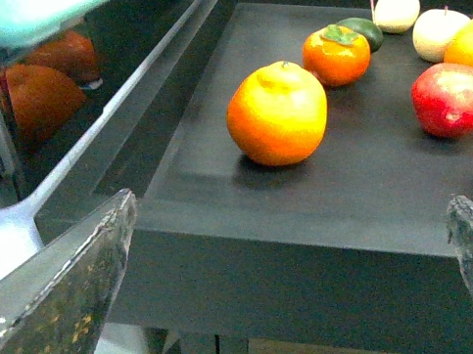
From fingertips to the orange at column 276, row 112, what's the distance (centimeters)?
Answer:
22.1 cm
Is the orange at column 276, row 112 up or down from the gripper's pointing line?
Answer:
down
